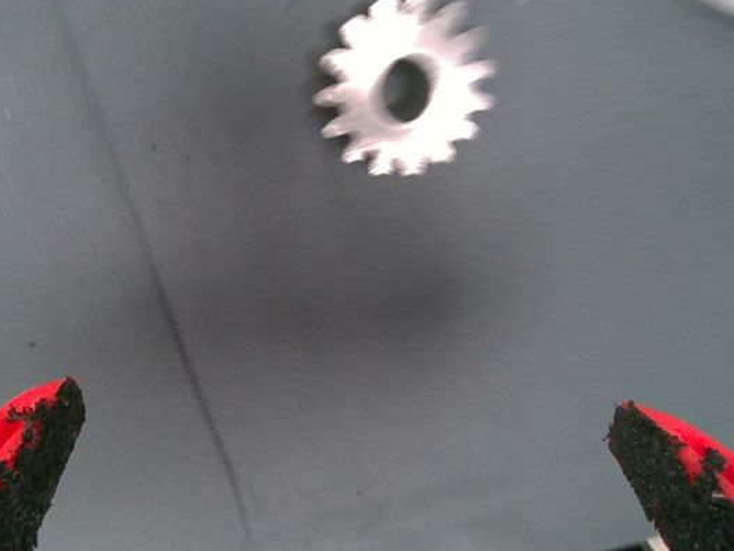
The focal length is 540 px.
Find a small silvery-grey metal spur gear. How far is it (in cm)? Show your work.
Location: (398, 31)
Opposite edges: (405, 0), (405, 174)
Apparent size = 174 - 0 = 174 px
Physical size ≈ 4.0 cm
Distance from the camera = focal length * physical size / apparent size = 540 * 4.0 / 174 = 12.4 cm
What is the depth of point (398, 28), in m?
0.122
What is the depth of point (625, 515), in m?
0.244
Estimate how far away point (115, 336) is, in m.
0.172
